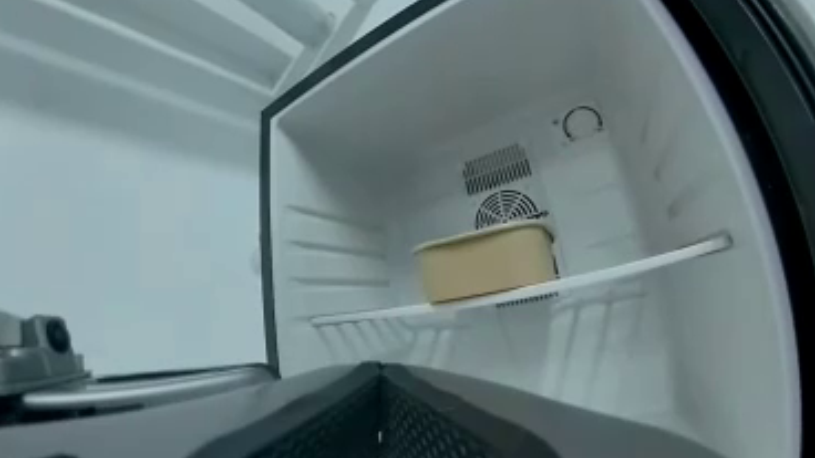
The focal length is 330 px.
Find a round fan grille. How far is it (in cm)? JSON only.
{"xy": [503, 206], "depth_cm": 41.0}
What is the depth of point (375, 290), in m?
0.437
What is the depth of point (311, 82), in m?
0.349
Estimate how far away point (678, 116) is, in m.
0.182
